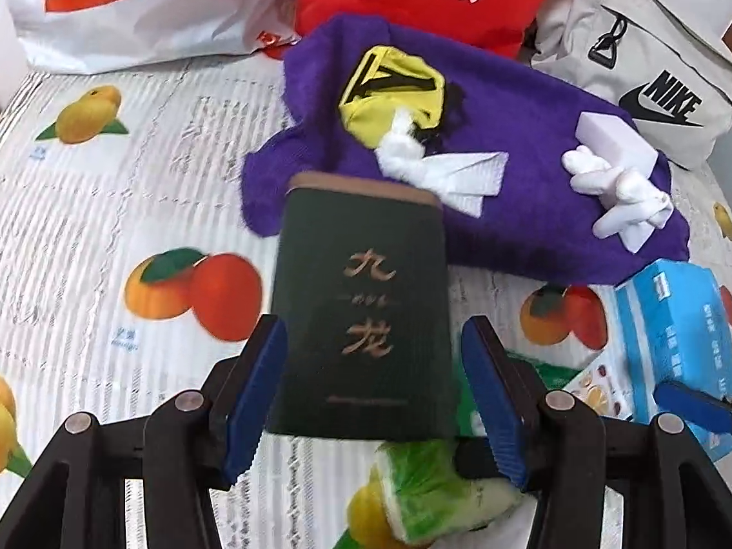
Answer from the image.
Looking through the camera, the green-wrapped pack is about 6.2 in away.
Out of the dark green tin and the white block, closest to the camera is the dark green tin.
Edge to edge, the dark green tin spans 3.0 in.
The distance from the camera to the fruit-print tablecloth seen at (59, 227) is 7.8 in.
From the camera's viewpoint, the farther of the beige Nike pouch and the white tissue is the beige Nike pouch.
